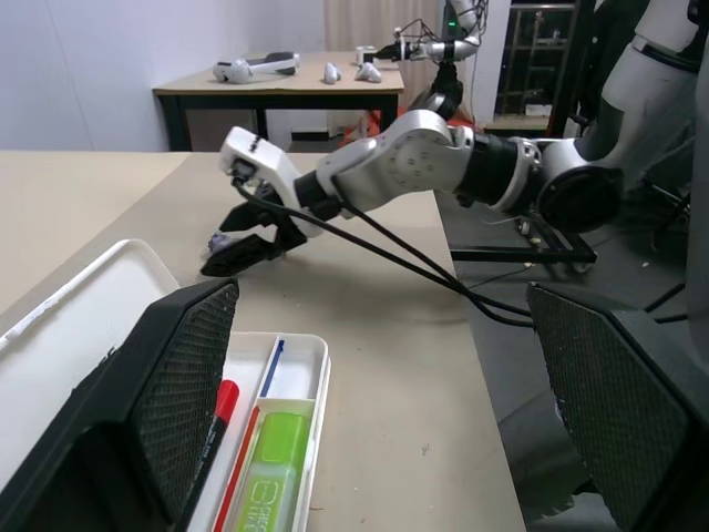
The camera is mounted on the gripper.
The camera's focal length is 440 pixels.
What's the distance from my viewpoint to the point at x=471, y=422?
about 27.2 centimetres
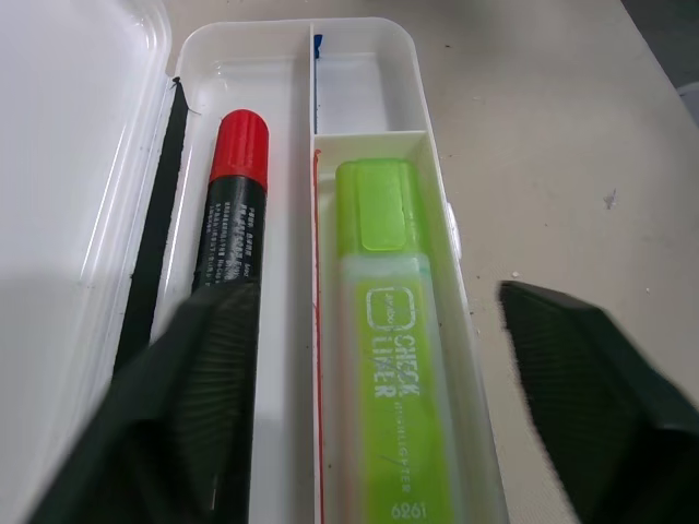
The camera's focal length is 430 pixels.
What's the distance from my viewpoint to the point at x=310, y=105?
about 15.5 centimetres
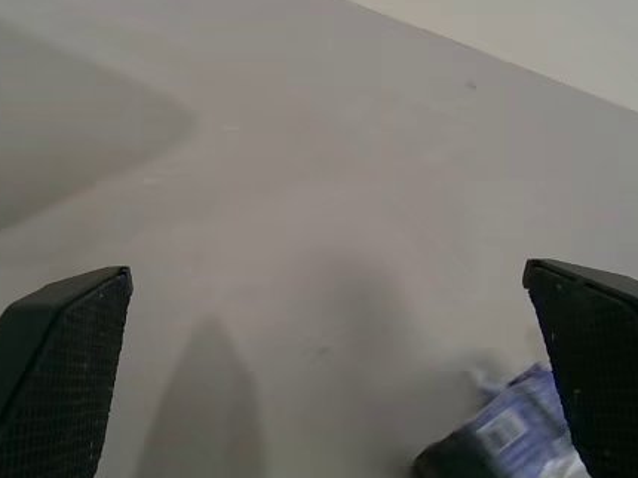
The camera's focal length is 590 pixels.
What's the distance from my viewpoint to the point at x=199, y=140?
about 17.9 centimetres
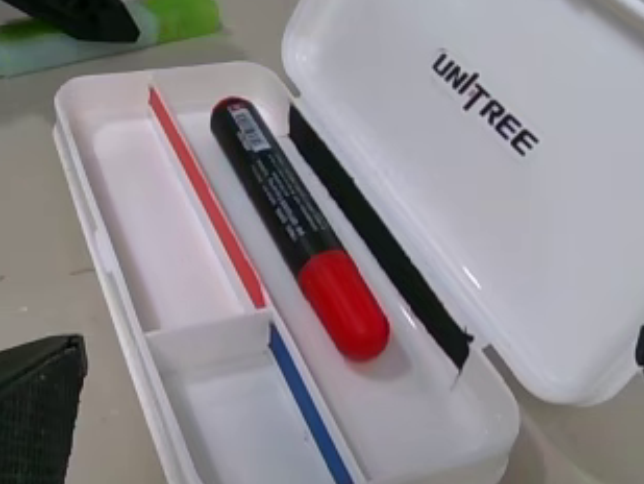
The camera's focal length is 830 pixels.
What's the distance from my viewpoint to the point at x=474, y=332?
about 23.1 centimetres
